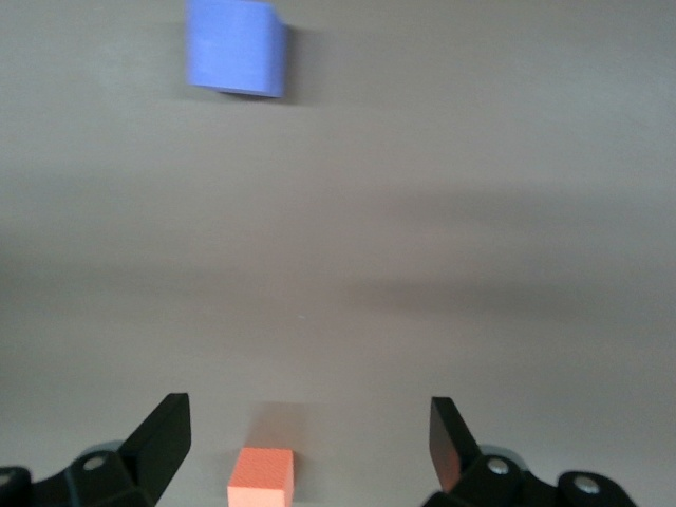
Question: Scanning the photo from its left edge to its right, does the centre come after or before the purple block at (236, 45)?
A) before
B) after
Answer: B

Question: To drag the purple block at (236, 45) toward the middle of the image, which side of it do you hold, left or right?
A) right
B) left
Answer: A

Question: If you slide a card upward over the picture from the bottom, which of the purple block at (236, 45) or the orange block at (261, 480) disappears later?
A) the purple block
B) the orange block
Answer: A

